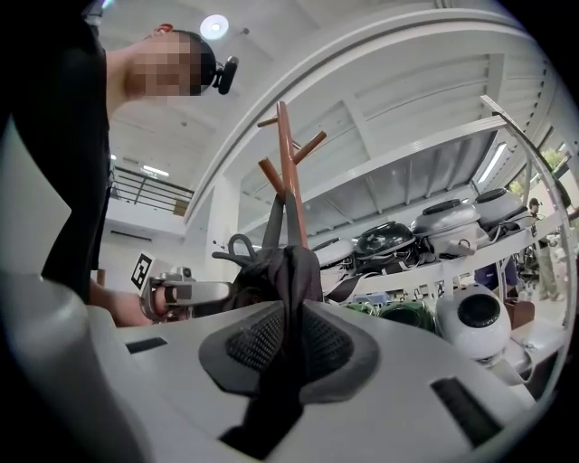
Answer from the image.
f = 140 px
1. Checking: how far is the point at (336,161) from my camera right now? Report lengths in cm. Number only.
176.7
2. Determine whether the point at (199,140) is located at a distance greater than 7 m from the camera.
no
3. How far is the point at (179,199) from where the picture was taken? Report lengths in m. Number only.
3.152
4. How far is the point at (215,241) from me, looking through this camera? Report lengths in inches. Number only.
43.1
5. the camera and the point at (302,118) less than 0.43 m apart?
no
